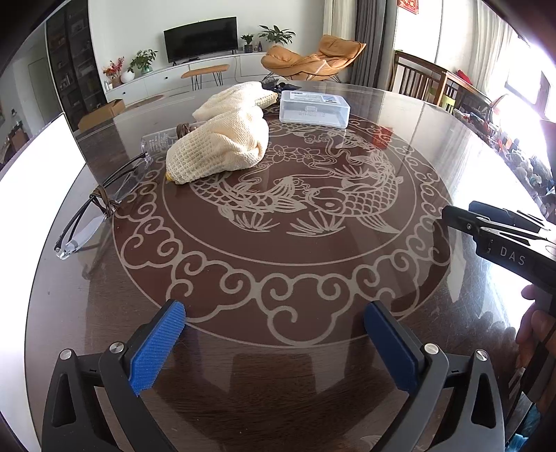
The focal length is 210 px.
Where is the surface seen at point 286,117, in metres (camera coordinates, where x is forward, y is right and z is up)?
(0.238, 0.018, 0.155)

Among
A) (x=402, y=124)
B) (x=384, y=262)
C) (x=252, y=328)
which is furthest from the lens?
(x=402, y=124)

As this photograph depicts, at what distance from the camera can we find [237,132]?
148mm

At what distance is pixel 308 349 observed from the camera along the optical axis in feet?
0.33

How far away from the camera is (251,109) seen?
0.520 ft

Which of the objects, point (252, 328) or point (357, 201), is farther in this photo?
point (357, 201)

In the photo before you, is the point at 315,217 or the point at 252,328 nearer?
the point at 252,328

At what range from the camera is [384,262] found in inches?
5.16

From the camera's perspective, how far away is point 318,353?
0.10m

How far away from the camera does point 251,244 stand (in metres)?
0.14

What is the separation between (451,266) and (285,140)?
0.676 ft

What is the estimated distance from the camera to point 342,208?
0.16 meters

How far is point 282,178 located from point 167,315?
5.48 inches

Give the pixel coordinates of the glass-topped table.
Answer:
(278,250)

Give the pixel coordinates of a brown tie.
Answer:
(107, 202)

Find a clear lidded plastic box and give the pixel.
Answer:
[313, 110]

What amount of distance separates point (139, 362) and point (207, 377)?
4.4 centimetres

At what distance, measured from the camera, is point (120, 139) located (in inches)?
10.13

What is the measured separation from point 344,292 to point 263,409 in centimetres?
8.1

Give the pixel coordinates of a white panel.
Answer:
(38,167)

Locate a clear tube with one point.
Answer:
(160, 140)

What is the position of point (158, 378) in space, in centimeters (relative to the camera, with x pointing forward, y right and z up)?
(8.9, -6.3, -7.6)
